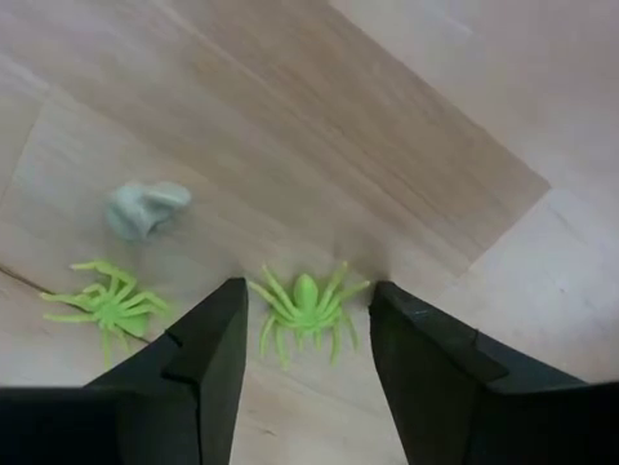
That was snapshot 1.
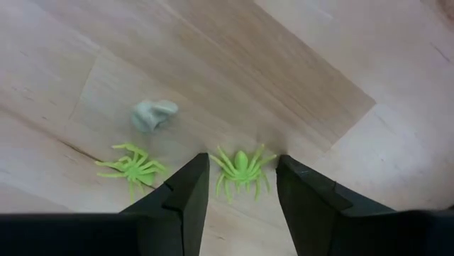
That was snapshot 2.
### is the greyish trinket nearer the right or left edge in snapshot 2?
left

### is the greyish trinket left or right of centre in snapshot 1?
left

